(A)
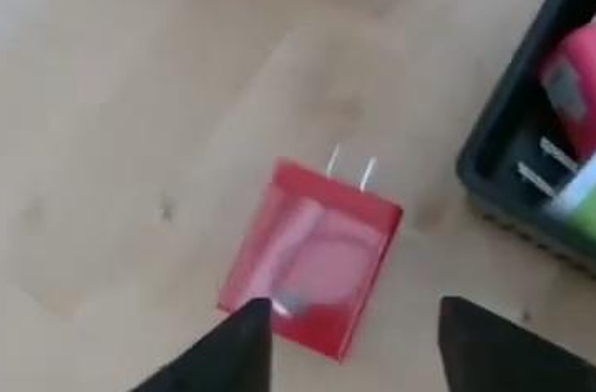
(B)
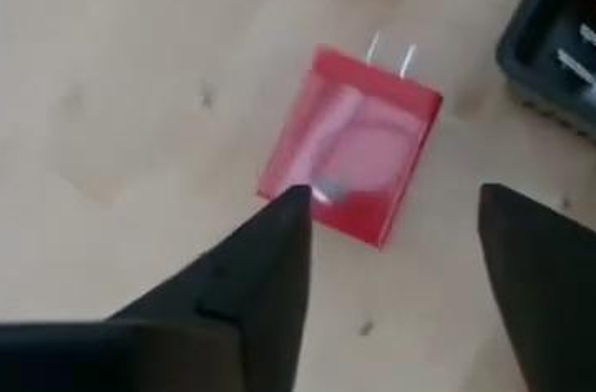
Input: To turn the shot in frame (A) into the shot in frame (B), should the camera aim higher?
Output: no
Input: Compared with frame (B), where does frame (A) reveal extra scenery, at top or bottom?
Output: top
